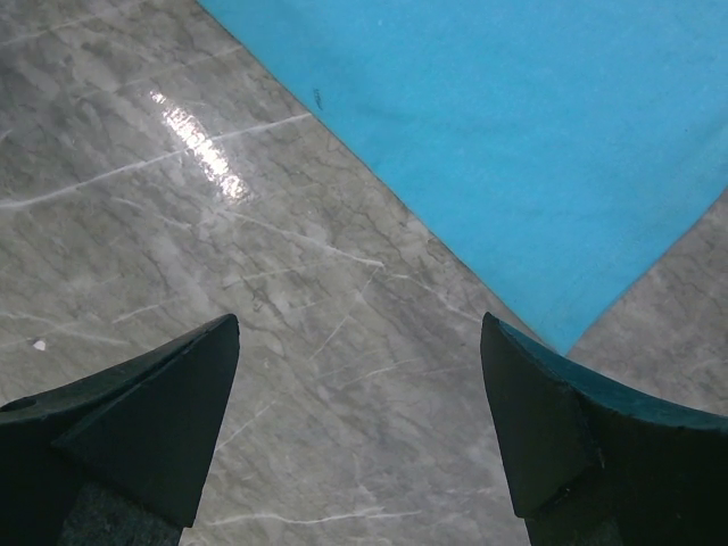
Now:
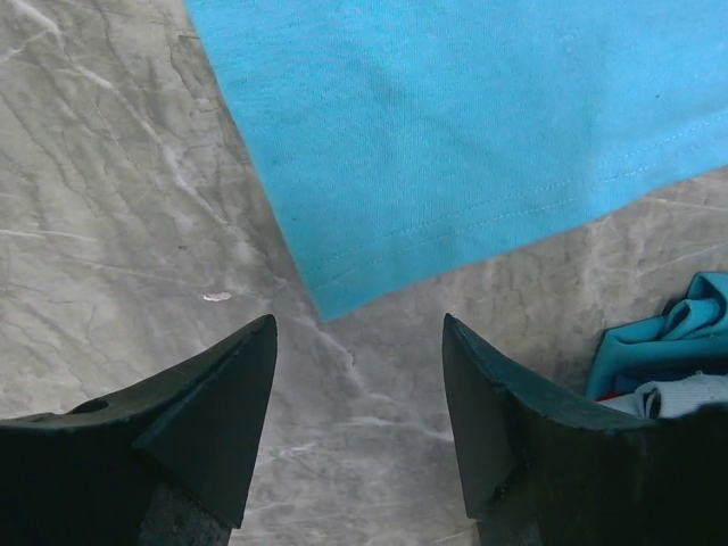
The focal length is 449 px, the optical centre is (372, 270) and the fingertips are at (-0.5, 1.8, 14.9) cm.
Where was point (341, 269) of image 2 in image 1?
[556, 318]
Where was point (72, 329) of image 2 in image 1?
[422, 420]
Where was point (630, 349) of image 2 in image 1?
out of view
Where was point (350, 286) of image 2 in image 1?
[568, 326]
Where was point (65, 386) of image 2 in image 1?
[427, 465]
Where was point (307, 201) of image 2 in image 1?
[518, 287]
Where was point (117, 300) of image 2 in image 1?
[440, 392]
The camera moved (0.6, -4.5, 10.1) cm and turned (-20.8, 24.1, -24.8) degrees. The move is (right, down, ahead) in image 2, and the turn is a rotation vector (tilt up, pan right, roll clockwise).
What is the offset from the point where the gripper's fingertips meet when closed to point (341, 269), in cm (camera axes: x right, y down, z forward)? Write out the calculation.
Match in image 1: (556, 318)
Lens distortion: small
Without the rotation = (556, 318) rotated by (20.8, -24.1, 24.8) degrees = (362, 187)
Disparity in y = 187 - 269 = -82 px
Pixels from centre = 187 - 270 = -83 px
Depth = (focal length * move down - pixels from centre * move ahead) / disparity = (449 * (-4.5) - (-83) * 10.1) / (-82) = (-2020.5 - (-838.3)) / (-82) = -1182.2 / (-82) = 14.4 cm
Right of the camera = (x - centre x) * depth / focal length = (341 - 372) * 14.4 / 449 = -1.0 cm
Down from the camera = (y - centre y) * depth / focal length = (269 - 270) * 14.4 / 449 = 0.0 cm
From the fingertips = (right, down, depth) - fingertips = (-1.0, 0.0, 14.4) - (-0.5, 1.8, 14.9) = (-0.5, -1.8, -0.5) cm
Between the fingers? maybe
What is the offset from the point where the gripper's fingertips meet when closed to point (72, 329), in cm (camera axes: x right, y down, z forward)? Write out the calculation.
Match in image 1: (422, 420)
Lens distortion: small
Without the rotation = (422, 420) rotated by (20.8, -24.1, 24.8) degrees = (200, 224)
Disparity in x = 200 - 72 = 128 px
Pixels from centre = 200 - 372 = -172 px
Depth = (focal length * move right - pixels from centre * move ahead) / disparity = (449 * 0.6 - (-172) * 10.1) / 128 = (269.4 - (-1737.2)) / 128 = 2006.6 / 128 = 15.7 cm
Right of the camera ~ -10.7 cm
Down from the camera ~ 2.1 cm
From the fingertips = (right, down, depth) - fingertips = (-10.7, 2.1, 15.7) - (-0.5, 1.8, 14.9) = (-10.2, 0.3, 0.8) cm
Between the fingers? no
